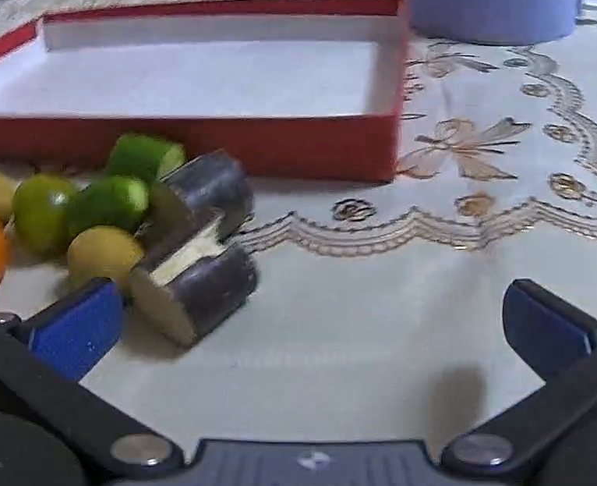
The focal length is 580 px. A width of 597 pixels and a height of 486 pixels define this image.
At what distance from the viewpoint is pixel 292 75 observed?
1.203 ft

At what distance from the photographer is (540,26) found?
393mm

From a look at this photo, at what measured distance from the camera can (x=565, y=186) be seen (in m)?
0.246

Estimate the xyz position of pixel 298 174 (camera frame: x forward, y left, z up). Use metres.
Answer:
(0.272, 0.000, 0.032)

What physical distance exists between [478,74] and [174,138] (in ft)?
0.662

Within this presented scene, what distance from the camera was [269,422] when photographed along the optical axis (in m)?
0.170

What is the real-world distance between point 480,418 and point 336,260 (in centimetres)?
8.8

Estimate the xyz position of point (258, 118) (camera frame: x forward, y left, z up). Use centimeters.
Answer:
(25.5, 1.8, 5.5)

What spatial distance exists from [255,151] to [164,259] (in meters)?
0.097

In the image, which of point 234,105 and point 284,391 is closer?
point 284,391

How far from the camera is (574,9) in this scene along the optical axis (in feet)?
1.320

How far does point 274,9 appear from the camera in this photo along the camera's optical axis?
1.361 feet

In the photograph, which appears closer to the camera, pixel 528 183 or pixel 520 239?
pixel 520 239

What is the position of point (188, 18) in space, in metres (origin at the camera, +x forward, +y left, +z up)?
(0.433, 0.089, 0.177)

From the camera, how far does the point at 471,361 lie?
179 millimetres

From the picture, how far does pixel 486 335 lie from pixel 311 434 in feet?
0.220

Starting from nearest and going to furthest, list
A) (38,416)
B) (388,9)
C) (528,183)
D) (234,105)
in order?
(38,416) → (528,183) → (234,105) → (388,9)

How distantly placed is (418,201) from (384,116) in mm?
41

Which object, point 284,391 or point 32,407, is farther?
point 284,391

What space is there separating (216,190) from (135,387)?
0.083 m

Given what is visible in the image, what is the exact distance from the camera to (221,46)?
1.389 ft

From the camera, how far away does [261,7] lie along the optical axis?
0.417m

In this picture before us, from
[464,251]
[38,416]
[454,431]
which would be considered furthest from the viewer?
[464,251]
